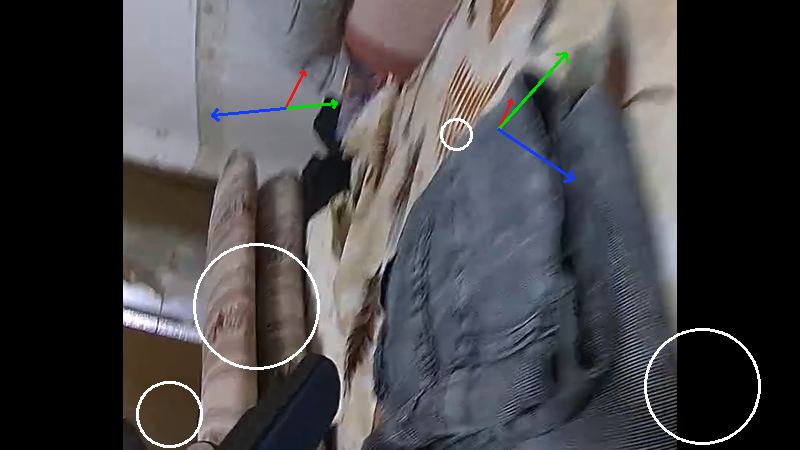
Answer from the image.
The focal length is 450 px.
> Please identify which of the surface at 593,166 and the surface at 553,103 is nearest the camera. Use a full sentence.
Of the surface at 593,166 and the surface at 553,103, nearest the camera position is the surface at 593,166.
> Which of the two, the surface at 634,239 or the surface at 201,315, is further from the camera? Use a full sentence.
For the surface at 634,239 versus the surface at 201,315, the deeper object is the surface at 201,315.
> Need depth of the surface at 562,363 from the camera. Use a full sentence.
The surface at 562,363 has a depth from the camera of 16.6 cm.
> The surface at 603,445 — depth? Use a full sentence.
Judging by eye, the surface at 603,445 is 14.4 cm from the camera.
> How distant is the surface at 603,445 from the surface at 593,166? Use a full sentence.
A string stretched from the surface at 593,166 to the surface at 603,445 would measure 12.0 cm.
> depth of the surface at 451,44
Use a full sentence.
The camera sees the surface at 451,44 at a depth of 55.6 cm.
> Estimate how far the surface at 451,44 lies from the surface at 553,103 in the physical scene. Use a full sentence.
The direct distance between the surface at 553,103 and the surface at 451,44 works out to 36.8 cm.
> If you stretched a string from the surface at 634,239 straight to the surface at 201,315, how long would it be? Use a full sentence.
The real-world distance between the surface at 634,239 and the surface at 201,315 is approximately 141.3 cm.
